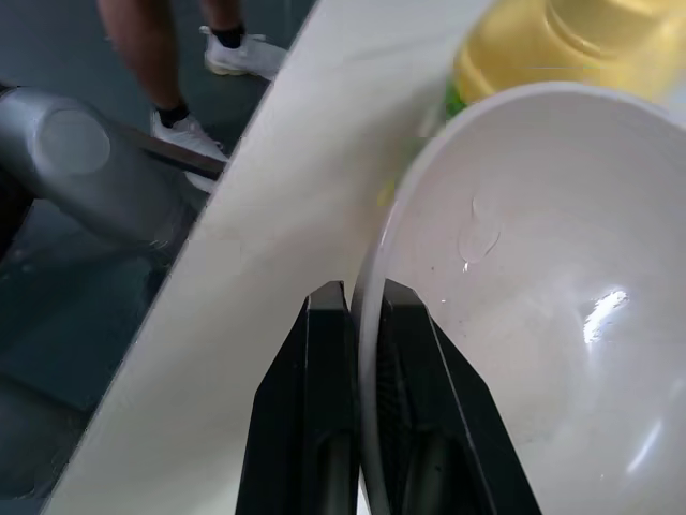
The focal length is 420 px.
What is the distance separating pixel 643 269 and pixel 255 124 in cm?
27.1

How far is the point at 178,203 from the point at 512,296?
392 millimetres

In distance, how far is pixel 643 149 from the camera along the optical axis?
0.117 meters

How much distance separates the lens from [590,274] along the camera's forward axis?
0.462 feet

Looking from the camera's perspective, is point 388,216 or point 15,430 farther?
point 15,430

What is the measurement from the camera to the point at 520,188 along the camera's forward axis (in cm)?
12.6

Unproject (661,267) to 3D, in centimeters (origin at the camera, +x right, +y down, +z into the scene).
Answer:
(10.5, 0.4, 13.5)

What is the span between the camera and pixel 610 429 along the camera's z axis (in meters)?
0.137

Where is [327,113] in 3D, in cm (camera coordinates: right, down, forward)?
(-0.8, -11.7, 34.5)

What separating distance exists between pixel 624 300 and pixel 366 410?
11.7 centimetres

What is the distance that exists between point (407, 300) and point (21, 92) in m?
0.441

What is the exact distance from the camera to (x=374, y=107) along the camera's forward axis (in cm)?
35.5

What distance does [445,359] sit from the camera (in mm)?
68

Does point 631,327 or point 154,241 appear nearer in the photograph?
point 631,327

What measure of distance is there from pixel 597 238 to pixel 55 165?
39.3cm

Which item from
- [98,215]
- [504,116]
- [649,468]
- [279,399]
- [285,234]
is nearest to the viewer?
[279,399]

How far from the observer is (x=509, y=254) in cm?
13.6

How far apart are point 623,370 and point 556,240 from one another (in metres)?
0.050

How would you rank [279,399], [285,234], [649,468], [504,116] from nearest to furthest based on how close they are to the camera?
[279,399] < [504,116] < [649,468] < [285,234]

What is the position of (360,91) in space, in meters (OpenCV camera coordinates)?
(0.020, -0.141, 0.360)

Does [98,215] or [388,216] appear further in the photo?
[98,215]

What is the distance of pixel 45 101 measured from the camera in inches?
14.26

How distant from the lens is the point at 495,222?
130 millimetres
